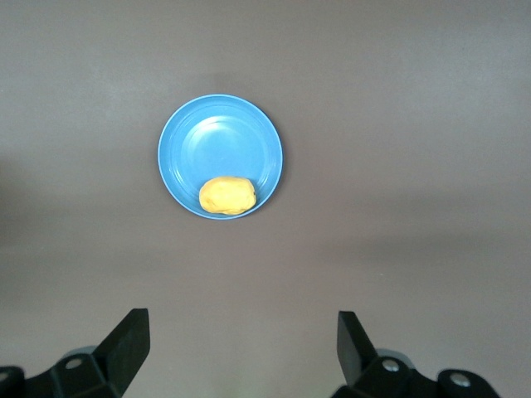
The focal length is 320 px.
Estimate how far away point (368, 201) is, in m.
0.543
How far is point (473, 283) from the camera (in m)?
0.565
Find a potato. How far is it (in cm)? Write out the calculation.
Position in the image: (226, 195)
Opposite edges: (199, 195), (255, 195)
Size in the image = 255 − 199 = 56 px
Real size ≈ 8.8 cm
Depth = focal length × real size / size in the image = 320 × 8.8 / 56 = 50.3 cm
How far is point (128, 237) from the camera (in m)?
0.570
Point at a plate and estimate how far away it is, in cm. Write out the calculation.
Position in the image: (218, 136)
Opposite edges: (220, 94), (220, 219)
Size in the image = 219 − 94 = 125 px
Real size ≈ 20.1 cm
Depth = focal length × real size / size in the image = 320 × 20.1 / 125 = 51.5 cm
